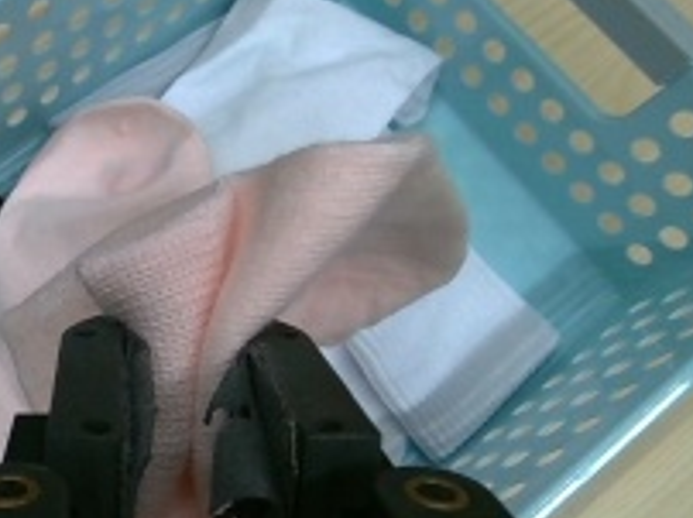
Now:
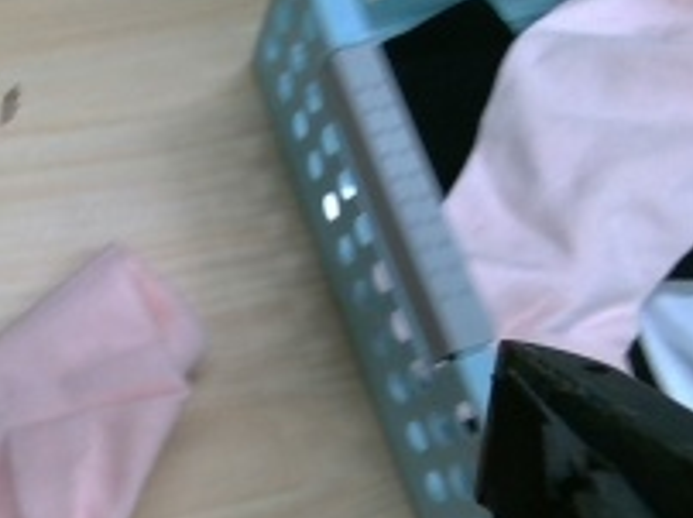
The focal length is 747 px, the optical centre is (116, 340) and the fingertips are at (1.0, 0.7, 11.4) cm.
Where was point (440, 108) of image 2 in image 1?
out of view
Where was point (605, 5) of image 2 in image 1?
[65, 155]
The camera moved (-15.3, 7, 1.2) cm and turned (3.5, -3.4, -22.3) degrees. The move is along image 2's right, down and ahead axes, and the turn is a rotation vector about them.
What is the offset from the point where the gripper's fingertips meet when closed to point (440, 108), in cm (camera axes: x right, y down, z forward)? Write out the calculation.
Same point in image 1: out of view, so can't triangulate
Depth ≈ 26.2 cm
Right of the camera = (x - centre x) * depth / focal length = (440 - 116) * 26.2 / 747 = 11.4 cm
Down from the camera = (y - centre y) * depth / focal length = (108 - 340) * 26.2 / 747 = -8.1 cm
From the fingertips = (right, down, depth) - fingertips = (11.4, -8.1, 26.2) - (1.0, 0.7, 11.4) = (10.4, -8.8, 14.8) cm
Would closing now pinch that exact spot? no
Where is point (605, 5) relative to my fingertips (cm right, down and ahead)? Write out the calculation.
Same point in image 1: (65, 155)
Lens distortion: small
Without the rotation = (65, 155) rotated by (-3.5, 3.4, 22.3) degrees = (173, 205)
Parallax in x = 173 - 605 = -432 px
Pixels from centre = 173 - 116 = 57 px
Depth = (focal length * move right - pixels from centre * move ahead) / parallax = (747 * (-15.3) - 57 * 1.2) / (-432) = (-11429.1 - 68.4) / (-432) = -11497.5 / (-432) = 26.6 cm
Right of the camera ≈ 17.6 cm
Down from the camera ≈ -12.1 cm
From the fingertips = (right, down, depth) - fingertips = (17.6, -12.1, 26.6) - (1.0, 0.7, 11.4) = (16.6, -12.8, 15.2) cm
Would closing now pinch that exact spot? no
